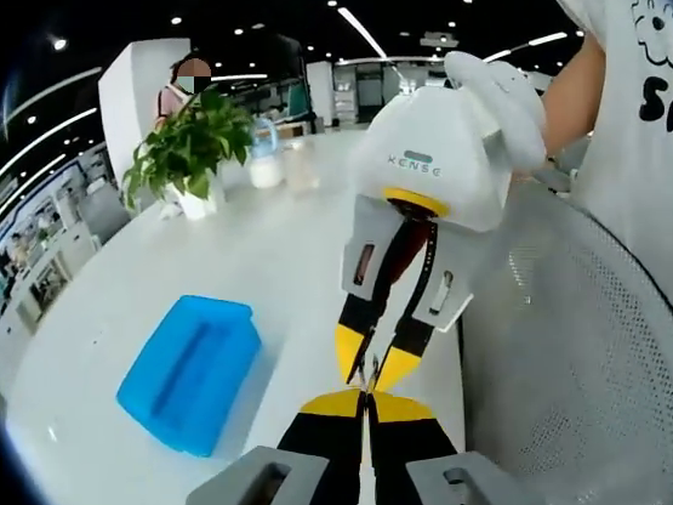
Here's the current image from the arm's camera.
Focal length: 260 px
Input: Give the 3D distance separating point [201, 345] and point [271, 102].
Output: The vector from point [201, 345] to point [271, 102] has a length of 582.0 cm.
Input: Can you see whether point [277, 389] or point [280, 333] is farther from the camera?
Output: Of the pair point [277, 389] and point [280, 333], the one farther out is point [280, 333].
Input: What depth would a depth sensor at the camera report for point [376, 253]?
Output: The depth at point [376, 253] is 15.4 cm.
